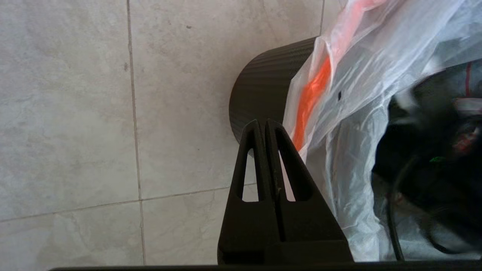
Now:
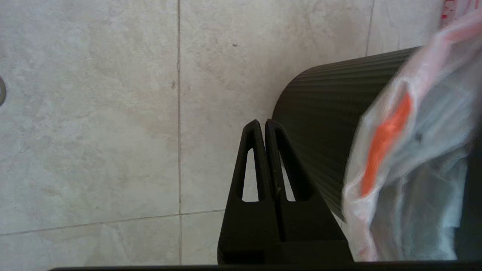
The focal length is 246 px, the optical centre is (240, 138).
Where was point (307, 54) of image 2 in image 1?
[262, 37]
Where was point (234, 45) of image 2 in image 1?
[188, 27]
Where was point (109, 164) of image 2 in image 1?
[59, 151]
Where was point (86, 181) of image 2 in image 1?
[34, 170]
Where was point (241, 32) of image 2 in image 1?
[195, 14]
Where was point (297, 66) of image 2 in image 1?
[253, 49]
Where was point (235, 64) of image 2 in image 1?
[190, 46]
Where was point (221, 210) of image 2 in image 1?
[182, 194]
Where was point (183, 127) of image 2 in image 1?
[139, 111]
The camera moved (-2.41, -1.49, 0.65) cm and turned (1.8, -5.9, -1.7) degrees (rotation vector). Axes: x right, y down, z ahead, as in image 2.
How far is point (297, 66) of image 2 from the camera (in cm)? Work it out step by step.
Match in image 1: (253, 49)
Lens distortion: small
Without the rotation = (253, 49) rotated by (-1.8, 5.9, 1.7) degrees = (281, 57)
Disparity in x = 281 - 297 = -16 px
Pixels from centre = 281 - 240 = 41 px
Depth = (focal length * move right - pixels from centre * move ahead) / disparity = (246 * (-2.41) - 41 * 0.65) / (-16) = (-592.86 - 26.65) / (-16) = -619.51 / (-16) = 38.7 cm
